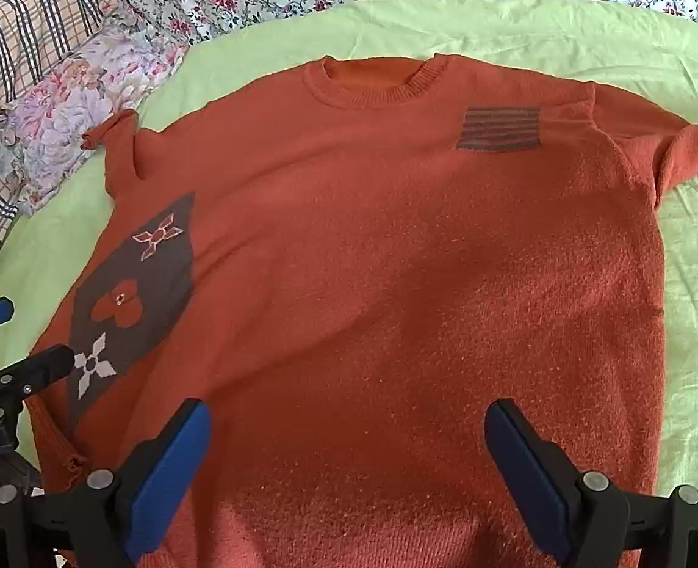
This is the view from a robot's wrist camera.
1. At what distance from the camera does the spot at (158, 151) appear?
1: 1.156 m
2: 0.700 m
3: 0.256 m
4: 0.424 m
4
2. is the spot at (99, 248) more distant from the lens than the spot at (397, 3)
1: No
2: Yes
1
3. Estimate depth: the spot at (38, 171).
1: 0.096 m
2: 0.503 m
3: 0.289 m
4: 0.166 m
2
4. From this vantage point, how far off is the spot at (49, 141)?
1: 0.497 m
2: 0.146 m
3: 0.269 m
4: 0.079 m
1
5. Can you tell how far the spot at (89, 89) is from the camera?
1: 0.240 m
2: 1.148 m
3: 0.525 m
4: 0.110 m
3
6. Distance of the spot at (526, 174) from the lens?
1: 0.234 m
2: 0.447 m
1
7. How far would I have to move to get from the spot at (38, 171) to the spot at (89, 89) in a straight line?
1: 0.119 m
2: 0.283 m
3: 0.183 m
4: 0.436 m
3
